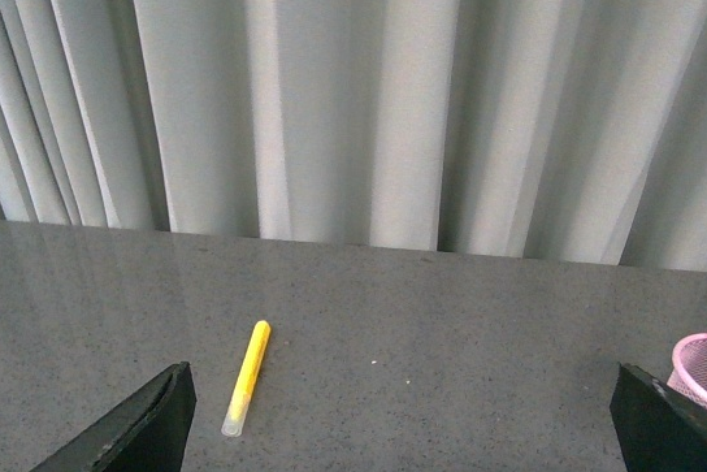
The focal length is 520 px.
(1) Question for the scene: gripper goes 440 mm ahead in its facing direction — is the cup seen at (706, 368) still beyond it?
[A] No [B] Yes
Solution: A
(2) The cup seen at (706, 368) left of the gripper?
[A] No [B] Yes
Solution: A
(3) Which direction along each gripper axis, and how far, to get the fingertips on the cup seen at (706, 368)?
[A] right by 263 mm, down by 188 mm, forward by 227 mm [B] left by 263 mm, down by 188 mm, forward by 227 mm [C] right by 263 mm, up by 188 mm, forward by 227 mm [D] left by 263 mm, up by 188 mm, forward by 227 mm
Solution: A
